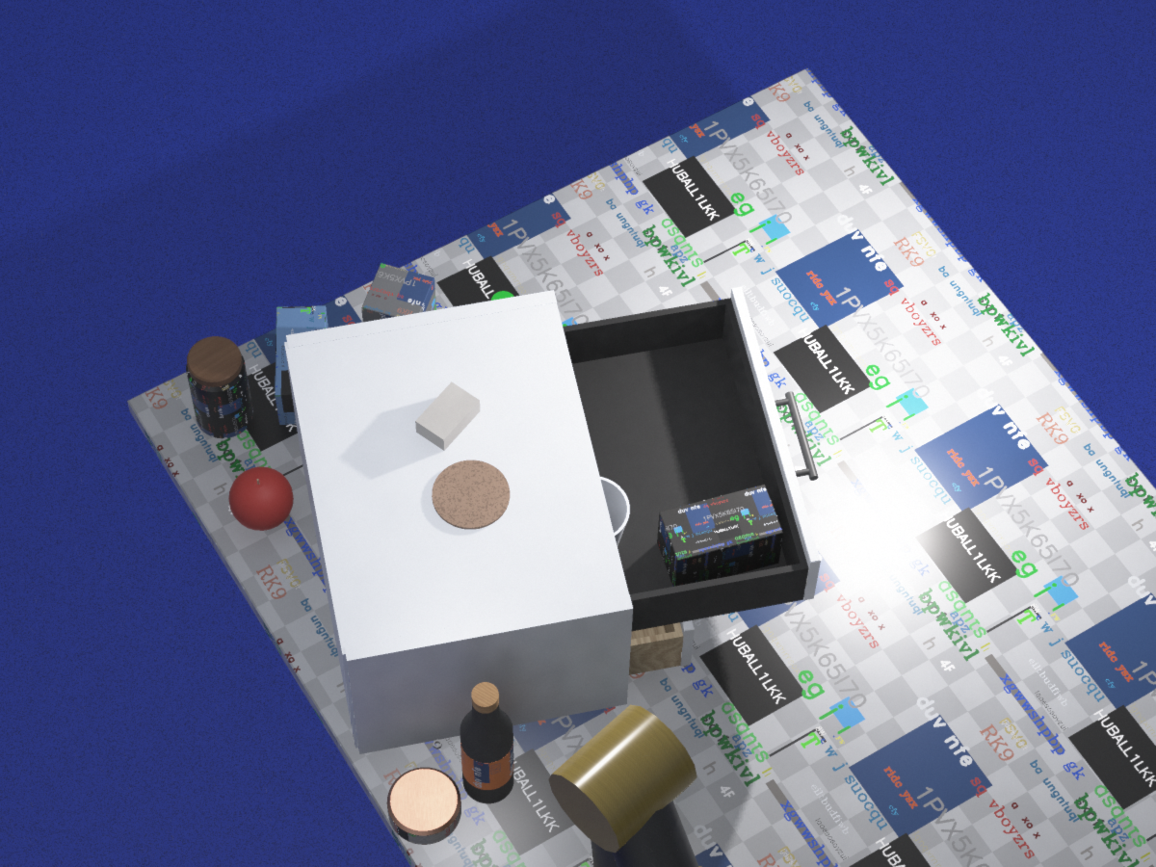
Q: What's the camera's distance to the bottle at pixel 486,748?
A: 3.06 m.
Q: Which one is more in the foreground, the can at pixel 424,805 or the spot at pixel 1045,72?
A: The can at pixel 424,805.
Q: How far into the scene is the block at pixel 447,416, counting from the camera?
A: 3.14 m.
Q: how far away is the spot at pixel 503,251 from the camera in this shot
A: 3.59 m.
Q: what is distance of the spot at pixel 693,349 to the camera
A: 3.35 m.
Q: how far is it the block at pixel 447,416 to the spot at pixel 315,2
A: 1.96 m.
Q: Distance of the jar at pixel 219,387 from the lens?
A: 3.34 m.
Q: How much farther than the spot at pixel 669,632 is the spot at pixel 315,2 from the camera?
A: 1.66 m.
